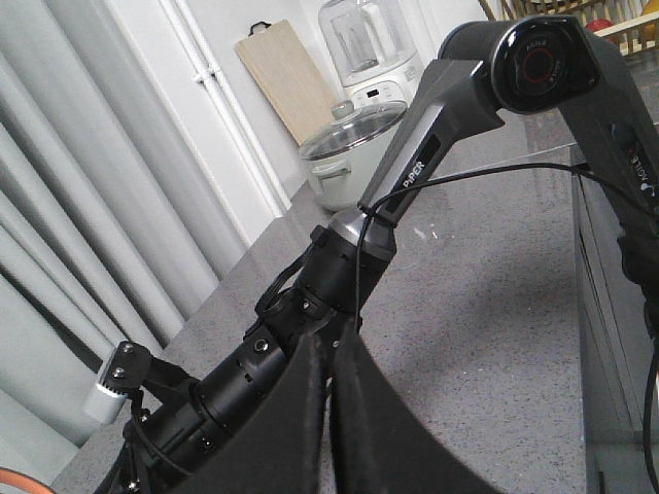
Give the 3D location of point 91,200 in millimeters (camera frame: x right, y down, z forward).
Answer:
(-364, -40, 779)

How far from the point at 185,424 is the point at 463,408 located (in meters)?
0.256

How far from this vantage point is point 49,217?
0.728 metres

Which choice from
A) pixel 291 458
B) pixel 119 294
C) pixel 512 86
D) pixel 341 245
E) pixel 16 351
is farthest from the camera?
pixel 119 294

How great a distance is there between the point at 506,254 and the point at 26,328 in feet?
2.102

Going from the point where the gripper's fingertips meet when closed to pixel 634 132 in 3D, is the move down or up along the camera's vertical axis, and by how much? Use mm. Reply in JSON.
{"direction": "up", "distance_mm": 105}

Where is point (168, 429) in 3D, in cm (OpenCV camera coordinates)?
(-11.9, 14.9, 37.6)

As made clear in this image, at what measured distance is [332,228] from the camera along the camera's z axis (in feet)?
1.284

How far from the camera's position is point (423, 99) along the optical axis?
0.379 m

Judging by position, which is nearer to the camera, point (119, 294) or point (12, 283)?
point (12, 283)

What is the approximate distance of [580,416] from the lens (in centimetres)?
42.4

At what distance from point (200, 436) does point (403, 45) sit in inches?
42.61

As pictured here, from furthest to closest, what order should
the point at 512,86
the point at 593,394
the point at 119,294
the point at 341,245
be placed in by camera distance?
the point at 119,294 → the point at 593,394 → the point at 341,245 → the point at 512,86

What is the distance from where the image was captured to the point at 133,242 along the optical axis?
33.72 inches

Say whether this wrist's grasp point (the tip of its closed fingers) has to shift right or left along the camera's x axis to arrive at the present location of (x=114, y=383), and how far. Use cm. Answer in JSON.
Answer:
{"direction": "left", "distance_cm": 14.8}

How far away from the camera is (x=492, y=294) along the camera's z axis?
605mm

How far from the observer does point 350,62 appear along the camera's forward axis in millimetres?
1297

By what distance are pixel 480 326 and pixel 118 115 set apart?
68.4cm

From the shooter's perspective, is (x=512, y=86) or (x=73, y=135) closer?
(x=512, y=86)

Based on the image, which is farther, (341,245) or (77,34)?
(77,34)

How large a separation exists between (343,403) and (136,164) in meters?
0.850

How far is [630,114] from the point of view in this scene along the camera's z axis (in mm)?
381

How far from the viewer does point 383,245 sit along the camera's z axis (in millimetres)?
380

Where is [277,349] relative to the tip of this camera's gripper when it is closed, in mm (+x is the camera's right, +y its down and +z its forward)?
(-40, 62, 276)

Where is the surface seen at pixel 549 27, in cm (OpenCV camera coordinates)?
(13.7, -12.4, 32.0)

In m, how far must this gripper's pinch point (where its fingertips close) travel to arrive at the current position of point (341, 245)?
0.266

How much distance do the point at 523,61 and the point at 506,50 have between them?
13 millimetres
